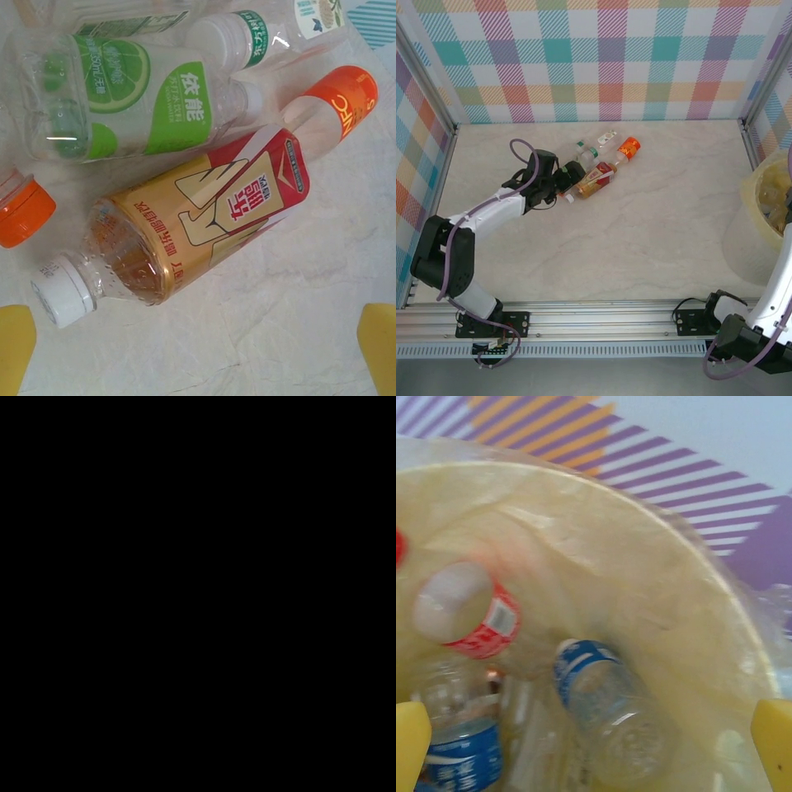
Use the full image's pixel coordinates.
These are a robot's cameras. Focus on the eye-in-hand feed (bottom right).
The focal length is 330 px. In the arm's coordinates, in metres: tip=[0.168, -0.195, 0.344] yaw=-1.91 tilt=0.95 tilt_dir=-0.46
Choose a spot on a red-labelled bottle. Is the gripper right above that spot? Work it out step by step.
Red-labelled bottle: at (469, 611)
Where the gripper would land: (546, 751)
Error right in the image ≈ -0.062 m
Error up in the image ≈ 0.079 m
Image right, in the arm's axes = (cos(yaw), sin(yaw)) = (cos(-1.91), sin(-1.91)) = (-0.333, -0.943)
Image up, in the arm's axes = (-sin(yaw), cos(yaw)) = (0.943, -0.333)
Move = error right × image right + error up × image up = -0.062 × (-0.333, -0.943) + 0.079 × (0.943, -0.333) = (0.095, 0.032) m
Target = tip + move = (0.168, -0.195) + (0.095, 0.032) = (0.263, -0.163) m
Distance to move = √(0.095² + 0.032²) = 0.100 m
Lined up (within 0.02 m)? 0.100 ≥ 0.02, so no
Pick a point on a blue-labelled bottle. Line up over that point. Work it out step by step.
Blue-labelled bottle: at (609, 705)
Where the gripper would land: (546, 751)
Error right in the image ≈ 0.040 m
Error up in the image ≈ 0.027 m
Image right, in the arm's axes = (cos(yaw), sin(yaw)) = (cos(-1.91), sin(-1.91)) = (-0.333, -0.943)
Image up, in the arm's axes = (-sin(yaw), cos(yaw)) = (0.943, -0.333)
Move = error right × image right + error up × image up = 0.040 × (-0.333, -0.943) + 0.027 × (0.943, -0.333) = (0.012, -0.047) m
Target = tip + move = (0.168, -0.195) + (0.012, -0.047) = (0.180, -0.242) m
Distance to move = √(0.012² + (-0.047)²) = 0.049 m
Already lined up (within 0.02 m)? 0.049 ≥ 0.02, so no
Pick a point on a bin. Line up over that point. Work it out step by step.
Bin: at (654, 520)
Where the gripper would land: (546, 751)
Error right in the image ≈ 0.043 m
Error up in the image ≈ 0.106 m
Image right, in the arm's axes = (cos(yaw), sin(yaw)) = (cos(-1.91), sin(-1.91)) = (-0.333, -0.943)
Image up, in the arm's axes = (-sin(yaw), cos(yaw)) = (0.943, -0.333)
Move = error right × image right + error up × image up = 0.043 × (-0.333, -0.943) + 0.106 × (0.943, -0.333) = (0.086, -0.076) m
Target = tip + move = (0.168, -0.195) + (0.086, -0.076) = (0.254, -0.271) m
Distance to move = √(0.086² + (-0.076)²) = 0.115 m
Already lined up (within 0.02 m)? 0.115 ≥ 0.02, so no
